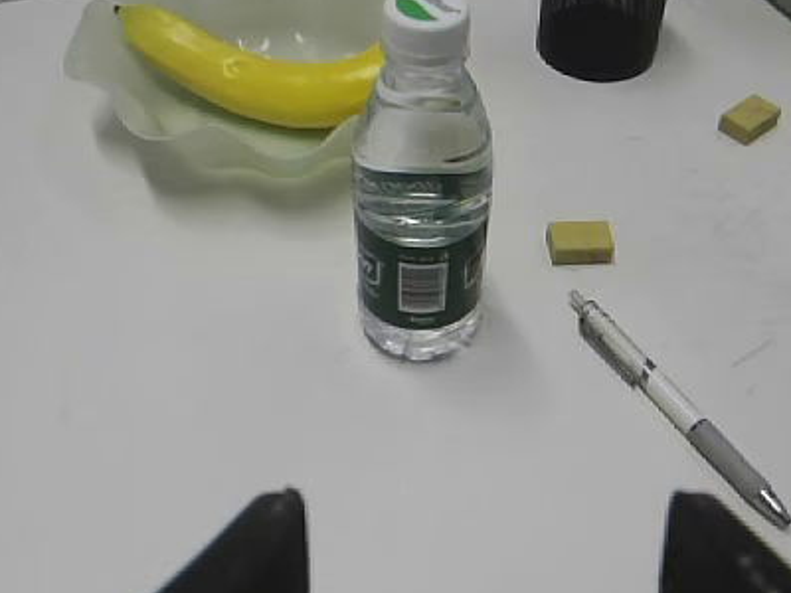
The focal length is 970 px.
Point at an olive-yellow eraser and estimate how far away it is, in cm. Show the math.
Position in the image: (576, 242)
Opposite edges: (548, 243), (614, 243)
Apparent size = 614 - 548 = 66 px
Physical size ≈ 3.4 cm
Depth = focal length × physical size / apparent size = 970 × 3.4 / 66 = 50.0 cm
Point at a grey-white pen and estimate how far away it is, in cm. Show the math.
Position in the image: (600, 331)
Opposite edges: (569, 299), (787, 526)
Apparent size = √((787 - 569)² + (526 - 299)²) = 315 px
Physical size ≈ 14.5 cm
Depth = focal length × physical size / apparent size = 970 × 14.5 / 315 = 44.7 cm
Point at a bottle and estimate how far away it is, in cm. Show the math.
Position in the image: (424, 137)
Opposite edges: (354, 172), (491, 172)
Apparent size = 491 - 354 = 137 px
Physical size ≈ 5.4 cm
Depth = focal length × physical size / apparent size = 970 × 5.4 / 137 = 38.2 cm
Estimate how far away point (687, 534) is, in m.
0.106
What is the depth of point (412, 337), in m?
0.437
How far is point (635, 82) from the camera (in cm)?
62.1
